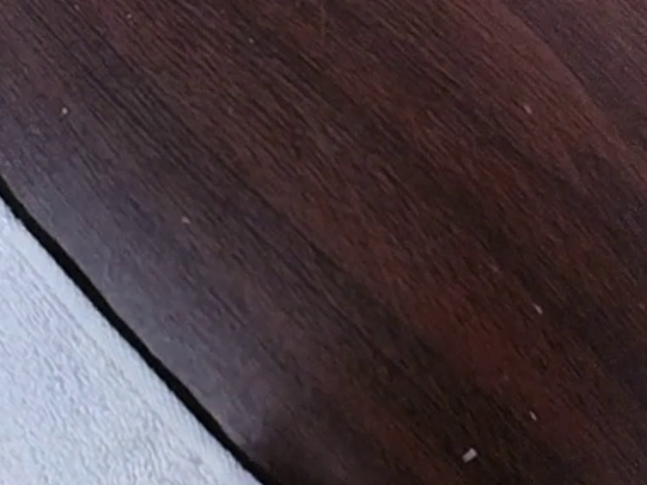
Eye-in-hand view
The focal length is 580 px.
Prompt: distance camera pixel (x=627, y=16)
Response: 86 mm

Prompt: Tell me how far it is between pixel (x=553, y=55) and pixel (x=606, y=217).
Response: 28 mm

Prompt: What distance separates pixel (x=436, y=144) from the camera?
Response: 94 mm

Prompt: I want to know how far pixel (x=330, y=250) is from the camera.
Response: 99 mm

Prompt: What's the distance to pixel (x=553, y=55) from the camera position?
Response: 89 mm

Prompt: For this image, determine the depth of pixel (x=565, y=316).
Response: 91 mm

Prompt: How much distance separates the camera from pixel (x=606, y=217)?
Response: 89 mm

